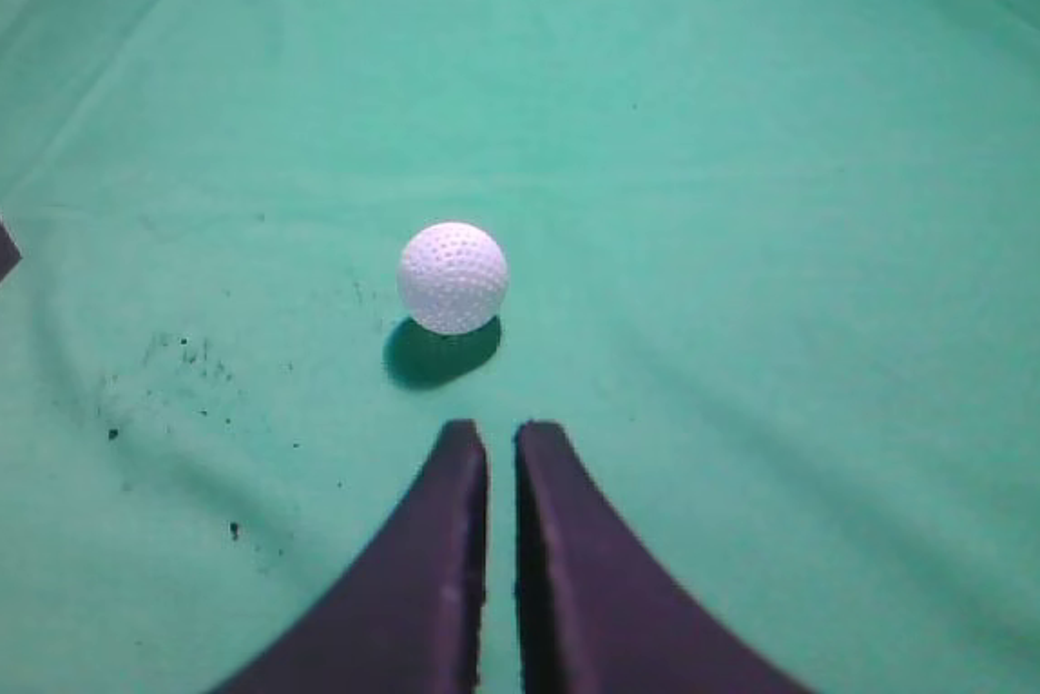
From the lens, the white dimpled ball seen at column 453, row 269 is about 30.1 centimeters away.
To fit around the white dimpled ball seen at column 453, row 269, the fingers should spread 3.8 centimeters.
